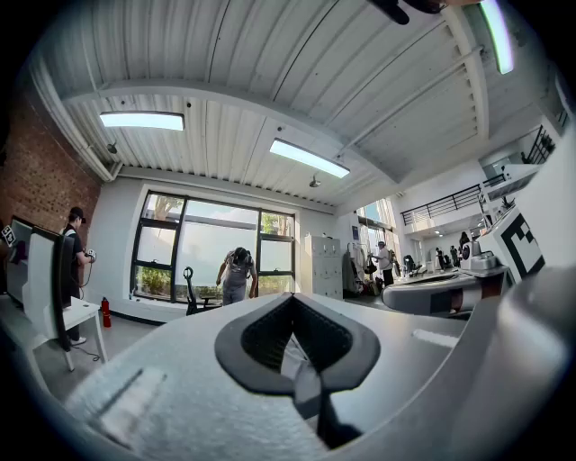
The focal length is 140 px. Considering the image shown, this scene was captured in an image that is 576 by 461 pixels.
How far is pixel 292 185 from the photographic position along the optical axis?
9.264ft

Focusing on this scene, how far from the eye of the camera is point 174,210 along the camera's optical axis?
7.554 ft

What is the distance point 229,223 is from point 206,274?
3.751ft

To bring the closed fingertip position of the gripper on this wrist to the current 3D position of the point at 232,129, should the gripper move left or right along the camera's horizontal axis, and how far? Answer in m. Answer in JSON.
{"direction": "left", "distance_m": 0.752}

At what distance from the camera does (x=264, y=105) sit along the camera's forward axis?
103.7cm

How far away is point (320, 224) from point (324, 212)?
1.224 feet

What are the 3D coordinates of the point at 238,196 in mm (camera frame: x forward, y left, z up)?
(2696, 1064, 638)

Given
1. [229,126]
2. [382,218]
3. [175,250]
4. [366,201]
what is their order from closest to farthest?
[229,126]
[175,250]
[366,201]
[382,218]

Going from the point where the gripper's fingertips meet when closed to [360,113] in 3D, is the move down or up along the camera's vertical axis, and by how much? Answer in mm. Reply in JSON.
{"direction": "up", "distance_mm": 1366}

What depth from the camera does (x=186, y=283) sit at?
2122 millimetres

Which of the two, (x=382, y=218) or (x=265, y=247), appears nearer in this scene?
(x=265, y=247)

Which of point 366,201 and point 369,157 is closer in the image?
point 369,157

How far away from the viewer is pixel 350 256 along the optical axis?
340.8cm

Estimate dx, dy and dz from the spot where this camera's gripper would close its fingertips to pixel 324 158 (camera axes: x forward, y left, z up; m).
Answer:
(1.442, -0.418, 0.913)

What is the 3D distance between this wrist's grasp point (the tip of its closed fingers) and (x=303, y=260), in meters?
2.842

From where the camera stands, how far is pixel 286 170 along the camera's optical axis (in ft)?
7.683

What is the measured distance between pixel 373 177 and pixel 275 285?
3.127 metres

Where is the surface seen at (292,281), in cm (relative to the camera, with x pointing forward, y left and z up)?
(310.0, -4.8, -128.9)

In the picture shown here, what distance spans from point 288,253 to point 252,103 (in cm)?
292.1

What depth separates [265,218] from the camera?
3.212m

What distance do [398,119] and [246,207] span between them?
3134mm

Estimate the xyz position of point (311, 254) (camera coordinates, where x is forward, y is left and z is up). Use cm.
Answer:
(264.3, -43.2, -53.8)

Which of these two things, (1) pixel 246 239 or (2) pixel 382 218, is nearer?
(1) pixel 246 239

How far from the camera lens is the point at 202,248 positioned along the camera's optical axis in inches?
95.62

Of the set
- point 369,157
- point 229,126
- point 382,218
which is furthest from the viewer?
point 382,218

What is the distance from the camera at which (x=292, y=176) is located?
99.20 inches

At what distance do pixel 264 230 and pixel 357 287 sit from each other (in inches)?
110.20
